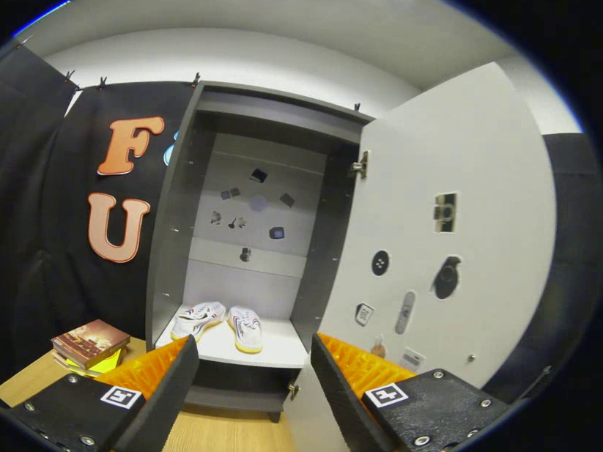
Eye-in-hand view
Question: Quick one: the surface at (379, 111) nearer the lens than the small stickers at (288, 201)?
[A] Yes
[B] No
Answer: [B]

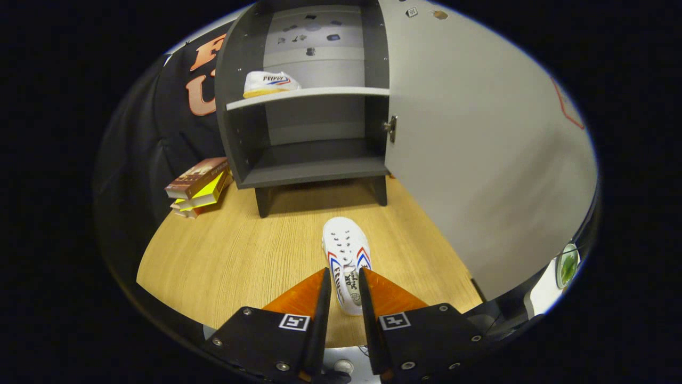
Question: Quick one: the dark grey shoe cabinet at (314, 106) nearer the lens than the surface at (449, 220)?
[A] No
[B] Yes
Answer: [A]

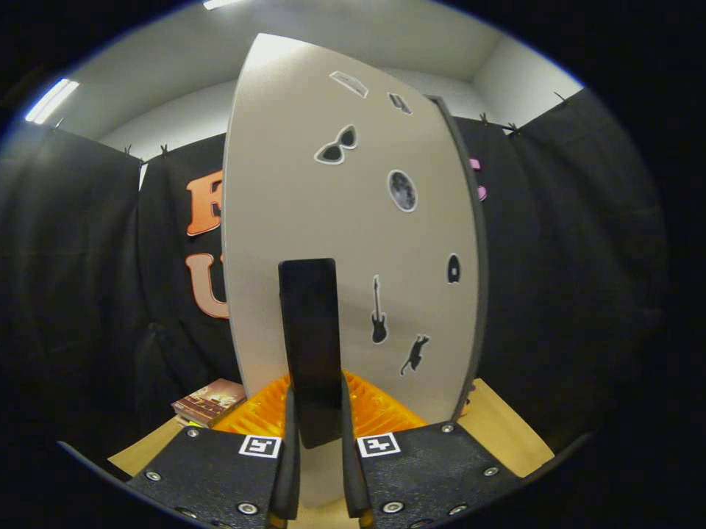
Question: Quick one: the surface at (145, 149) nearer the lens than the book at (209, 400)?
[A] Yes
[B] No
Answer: [B]

